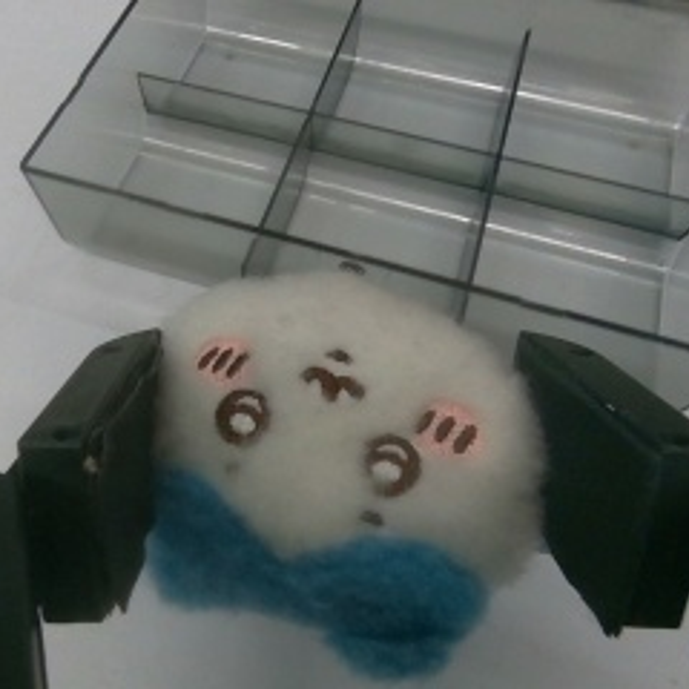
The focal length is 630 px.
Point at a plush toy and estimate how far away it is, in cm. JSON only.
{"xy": [348, 443], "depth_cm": 7.2}
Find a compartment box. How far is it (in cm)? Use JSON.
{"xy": [498, 150], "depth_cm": 18.7}
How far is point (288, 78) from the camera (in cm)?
23.6
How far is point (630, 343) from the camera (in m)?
0.138
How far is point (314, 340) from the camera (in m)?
0.077
